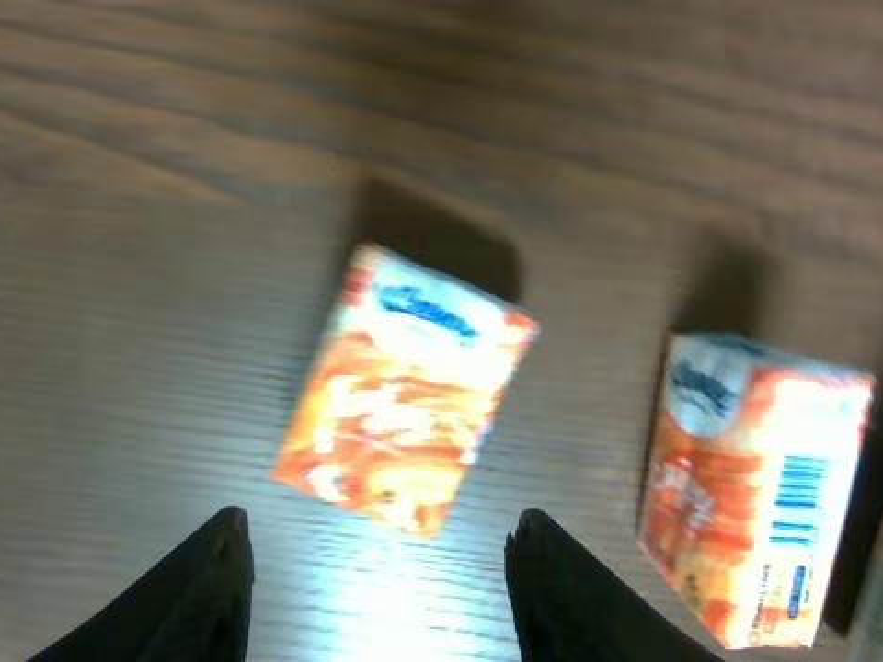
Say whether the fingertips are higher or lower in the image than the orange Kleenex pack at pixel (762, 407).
In the image, the fingertips appear lower than the orange Kleenex pack at pixel (762, 407).
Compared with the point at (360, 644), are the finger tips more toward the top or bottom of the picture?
The finger tips are closer to the top edge than the point at (360, 644).
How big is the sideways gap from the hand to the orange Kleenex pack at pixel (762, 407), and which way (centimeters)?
Maybe 9.5 centimeters to the right.
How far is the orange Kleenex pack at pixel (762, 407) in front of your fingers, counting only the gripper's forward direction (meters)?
0.051 meters in the pointing direction.
